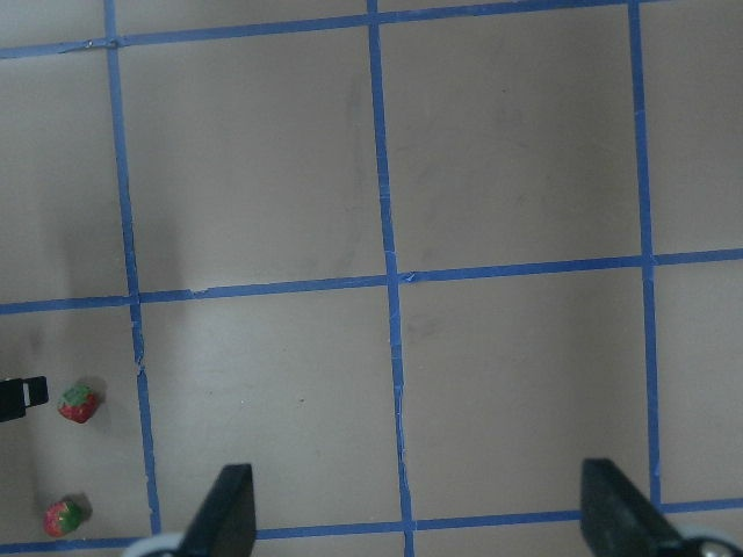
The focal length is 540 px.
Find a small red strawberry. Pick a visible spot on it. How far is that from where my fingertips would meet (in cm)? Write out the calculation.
Where the fingertips would meet: pixel (414, 474), depth ≈ 16.0 cm
Small red strawberry: pixel (78, 403), depth ≈ 49.6 cm
Ahead = object depth - fingertip depth = 49.6 - 16.0 = 33.6 cm
Right of the fingertips ≈ -28.4 cm
Down from the fingertips ≈ 5.6 cm
Total distance = √(ahead² + right² + down²) = √(33.6² + (-28.4)² + 5.6²) = 44.3 cm
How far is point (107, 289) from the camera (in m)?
0.508
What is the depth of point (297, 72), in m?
0.496
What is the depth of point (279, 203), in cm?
50.2
